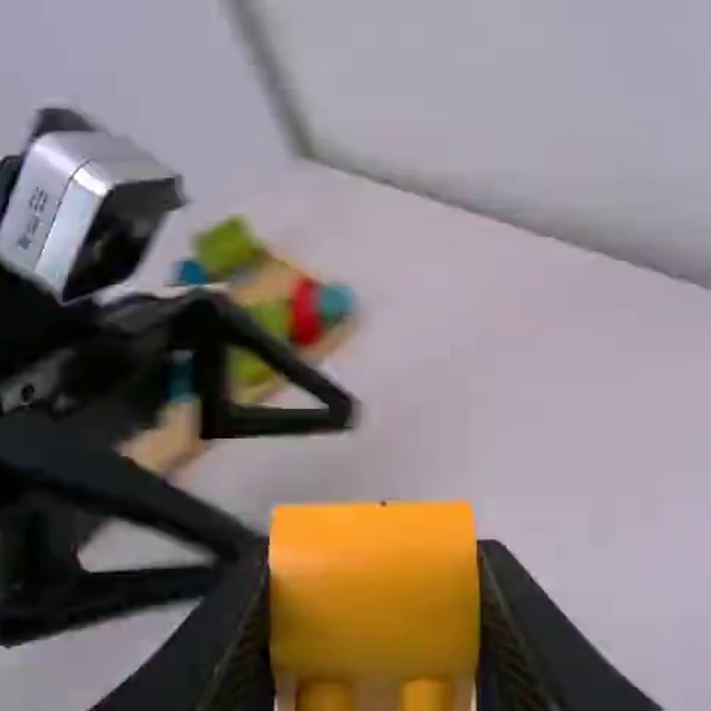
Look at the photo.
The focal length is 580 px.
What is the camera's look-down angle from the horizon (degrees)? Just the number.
39

